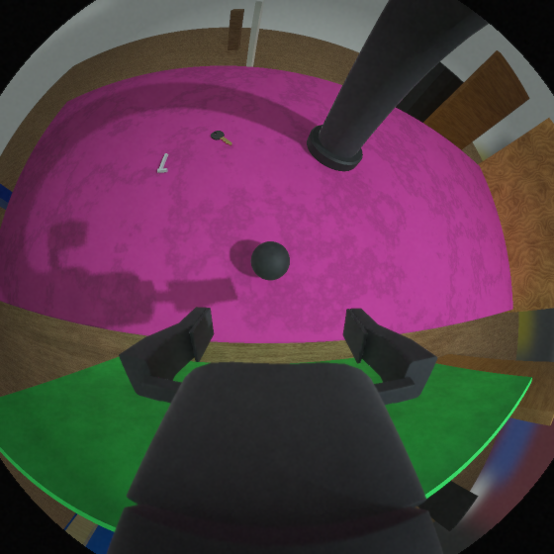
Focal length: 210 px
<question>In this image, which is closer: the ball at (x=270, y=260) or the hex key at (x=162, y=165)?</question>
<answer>The ball.</answer>
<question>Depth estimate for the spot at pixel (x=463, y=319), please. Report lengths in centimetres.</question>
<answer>The depth is 28.2 cm.</answer>
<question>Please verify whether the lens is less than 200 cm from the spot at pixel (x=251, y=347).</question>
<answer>Yes</answer>
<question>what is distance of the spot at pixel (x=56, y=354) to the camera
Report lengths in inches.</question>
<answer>Close to 27.8 in.</answer>
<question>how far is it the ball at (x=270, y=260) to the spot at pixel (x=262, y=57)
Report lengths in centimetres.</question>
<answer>They're about 286.2 cm apart.</answer>
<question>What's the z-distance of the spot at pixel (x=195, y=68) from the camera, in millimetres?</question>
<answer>The depth is 271 mm.</answer>
